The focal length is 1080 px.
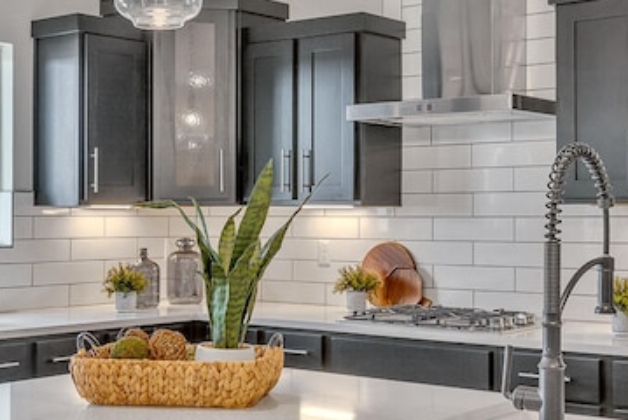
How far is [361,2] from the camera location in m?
5.22

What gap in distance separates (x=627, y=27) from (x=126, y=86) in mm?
2376

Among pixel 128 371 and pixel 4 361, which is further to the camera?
pixel 4 361

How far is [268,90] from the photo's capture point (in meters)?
5.07

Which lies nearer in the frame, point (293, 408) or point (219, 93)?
point (293, 408)

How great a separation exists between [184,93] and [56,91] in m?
0.59

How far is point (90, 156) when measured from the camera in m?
5.02

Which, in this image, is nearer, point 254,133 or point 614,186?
point 614,186

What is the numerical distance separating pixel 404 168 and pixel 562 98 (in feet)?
3.40

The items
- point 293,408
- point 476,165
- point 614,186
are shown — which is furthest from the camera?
point 476,165

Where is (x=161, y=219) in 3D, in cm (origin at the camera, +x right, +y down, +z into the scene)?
(-82, 5, 589)

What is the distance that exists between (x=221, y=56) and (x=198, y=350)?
8.95 feet

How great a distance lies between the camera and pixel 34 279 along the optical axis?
17.2 ft

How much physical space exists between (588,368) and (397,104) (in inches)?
54.3

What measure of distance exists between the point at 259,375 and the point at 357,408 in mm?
243

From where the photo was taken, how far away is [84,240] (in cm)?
549

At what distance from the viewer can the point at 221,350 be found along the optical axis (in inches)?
102

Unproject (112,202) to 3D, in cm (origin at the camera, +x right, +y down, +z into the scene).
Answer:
(-94, -4, 508)

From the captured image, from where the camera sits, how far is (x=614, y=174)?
4.06 meters

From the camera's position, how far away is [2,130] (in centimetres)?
520

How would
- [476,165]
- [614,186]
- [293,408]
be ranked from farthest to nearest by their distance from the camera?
1. [476,165]
2. [614,186]
3. [293,408]

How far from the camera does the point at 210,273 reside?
103 inches

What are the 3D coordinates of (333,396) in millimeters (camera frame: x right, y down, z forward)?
(49, 464, 2690)
